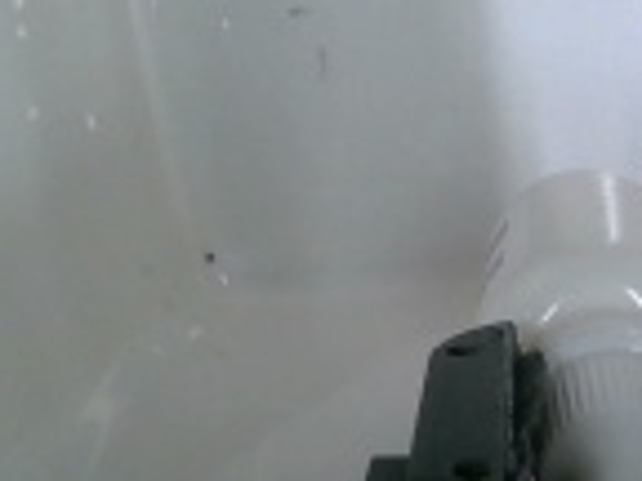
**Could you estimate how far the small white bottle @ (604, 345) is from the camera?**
Approx. 10.2 cm.

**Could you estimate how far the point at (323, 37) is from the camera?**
Approx. 20.3 cm.

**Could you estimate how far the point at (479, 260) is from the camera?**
Approx. 20.8 cm.

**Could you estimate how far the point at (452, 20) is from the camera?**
Approx. 20.0 cm.

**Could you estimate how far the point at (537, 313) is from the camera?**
Approx. 11.7 cm.

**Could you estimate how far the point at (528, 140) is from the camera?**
Approx. 20.3 cm.

